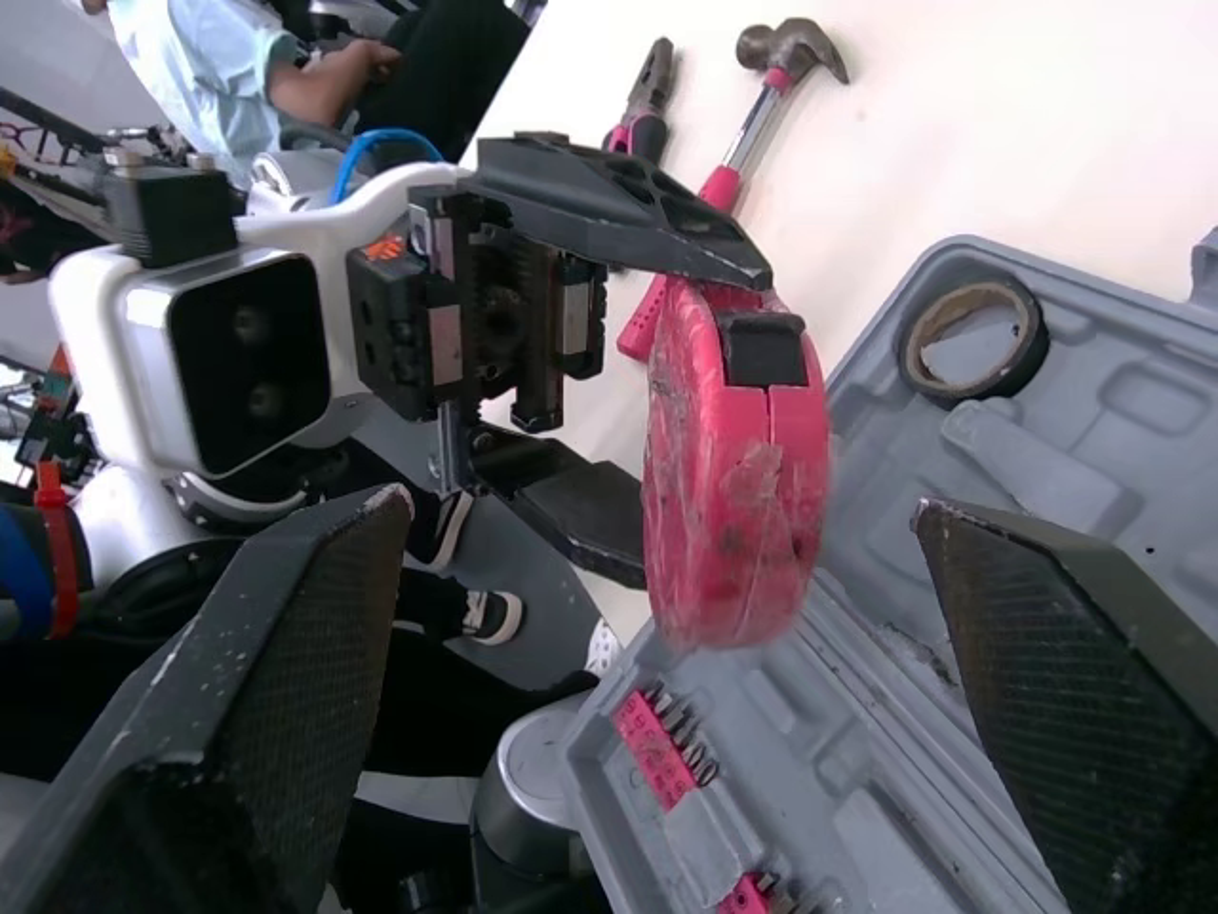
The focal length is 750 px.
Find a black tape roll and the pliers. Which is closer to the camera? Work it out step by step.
Black tape roll: at (954, 305), depth ≈ 23.9 cm
Pliers: at (640, 134), depth ≈ 41.8 cm
Comparison: 23.9 < 41.8
Answer: black tape roll
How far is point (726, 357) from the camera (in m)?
0.106
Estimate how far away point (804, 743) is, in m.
0.233
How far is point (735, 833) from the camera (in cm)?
23.3
